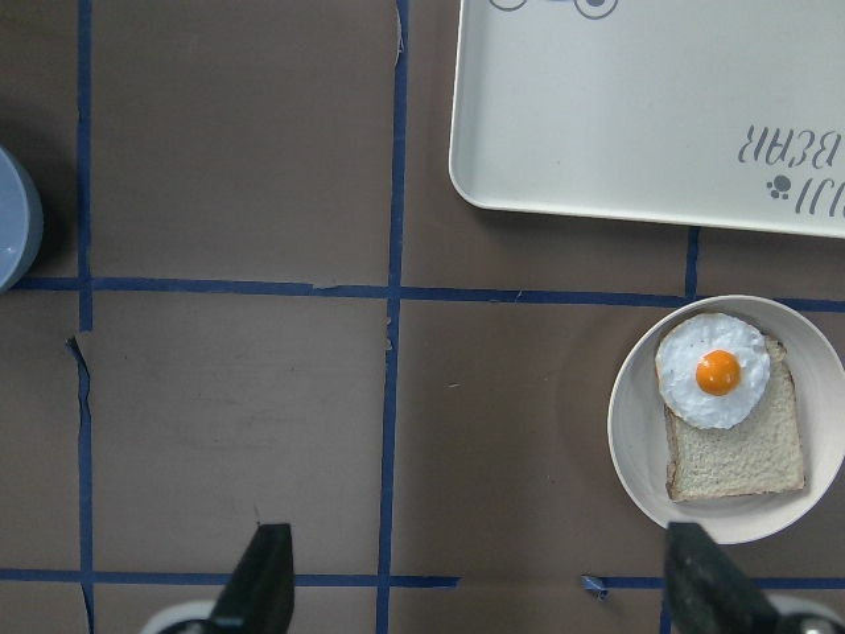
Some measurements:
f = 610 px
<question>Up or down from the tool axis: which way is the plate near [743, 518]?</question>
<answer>down</answer>
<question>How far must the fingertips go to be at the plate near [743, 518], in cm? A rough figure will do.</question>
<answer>43</answer>
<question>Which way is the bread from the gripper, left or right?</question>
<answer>right</answer>
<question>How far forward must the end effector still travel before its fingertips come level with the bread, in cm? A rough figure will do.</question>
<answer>32</answer>
